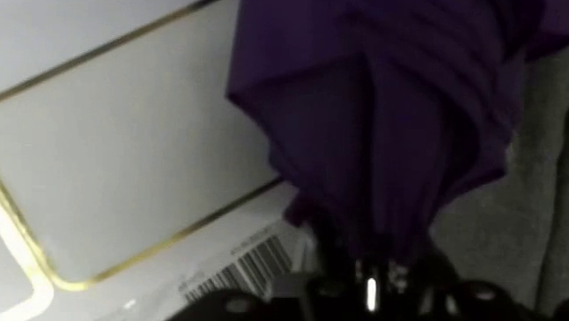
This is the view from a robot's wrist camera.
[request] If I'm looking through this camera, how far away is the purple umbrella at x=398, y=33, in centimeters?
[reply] 13.9 centimeters.
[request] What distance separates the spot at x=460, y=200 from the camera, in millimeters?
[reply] 211 millimeters.
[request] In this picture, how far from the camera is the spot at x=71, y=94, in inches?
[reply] 6.3 inches.
